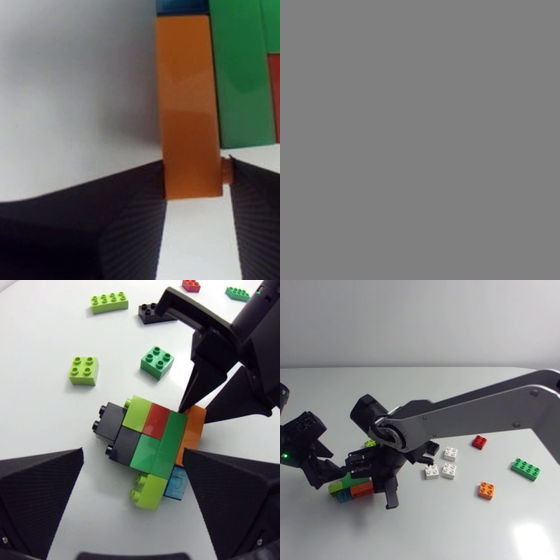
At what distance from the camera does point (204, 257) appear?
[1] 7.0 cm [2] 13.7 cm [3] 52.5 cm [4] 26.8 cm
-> 2
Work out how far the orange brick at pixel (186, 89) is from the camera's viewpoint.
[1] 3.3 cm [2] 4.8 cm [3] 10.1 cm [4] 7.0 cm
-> 3
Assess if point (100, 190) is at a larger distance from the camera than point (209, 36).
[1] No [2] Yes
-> 1
